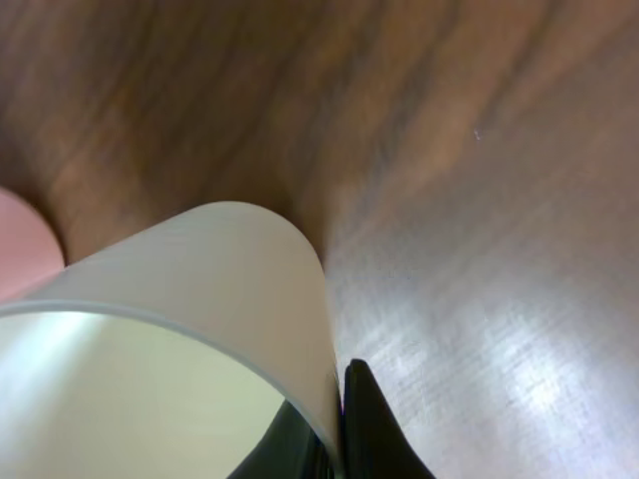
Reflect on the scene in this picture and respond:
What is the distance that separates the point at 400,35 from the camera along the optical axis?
124 mm

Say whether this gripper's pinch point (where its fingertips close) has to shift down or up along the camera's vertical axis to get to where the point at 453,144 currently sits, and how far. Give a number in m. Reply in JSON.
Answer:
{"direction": "up", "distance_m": 0.064}

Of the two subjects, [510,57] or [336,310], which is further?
[336,310]

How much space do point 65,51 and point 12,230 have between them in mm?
60

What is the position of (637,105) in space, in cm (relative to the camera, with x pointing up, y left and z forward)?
(3.9, -9.3, 12.2)

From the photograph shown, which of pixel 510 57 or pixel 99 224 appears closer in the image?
pixel 510 57

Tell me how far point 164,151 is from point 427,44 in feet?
0.291

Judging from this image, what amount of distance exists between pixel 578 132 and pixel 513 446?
0.388 feet

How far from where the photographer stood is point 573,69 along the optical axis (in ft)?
0.397

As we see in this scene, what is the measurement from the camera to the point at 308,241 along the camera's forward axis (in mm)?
146

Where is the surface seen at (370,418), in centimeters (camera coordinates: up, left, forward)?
(-2.9, -0.8, 6.9)

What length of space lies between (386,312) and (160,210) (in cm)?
8.6

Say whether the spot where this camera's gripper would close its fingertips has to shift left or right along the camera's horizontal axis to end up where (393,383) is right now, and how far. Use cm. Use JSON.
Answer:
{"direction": "right", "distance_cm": 2.5}

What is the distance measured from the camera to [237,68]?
13.2cm

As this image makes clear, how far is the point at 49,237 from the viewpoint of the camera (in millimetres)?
154

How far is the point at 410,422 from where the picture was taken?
0.543 feet

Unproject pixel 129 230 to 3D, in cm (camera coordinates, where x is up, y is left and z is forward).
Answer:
(0.3, 6.7, 15.3)

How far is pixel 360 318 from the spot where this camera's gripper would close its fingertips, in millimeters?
60

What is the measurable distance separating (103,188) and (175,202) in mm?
26

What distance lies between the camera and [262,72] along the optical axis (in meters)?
0.131

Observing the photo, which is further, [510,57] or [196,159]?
[196,159]

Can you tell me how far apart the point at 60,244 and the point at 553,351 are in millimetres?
180

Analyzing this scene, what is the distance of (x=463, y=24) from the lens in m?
0.121

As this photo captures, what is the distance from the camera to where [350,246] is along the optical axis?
146 mm

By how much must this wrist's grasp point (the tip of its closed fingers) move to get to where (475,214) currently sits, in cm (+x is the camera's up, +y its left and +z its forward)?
(4.2, -4.8, 4.3)
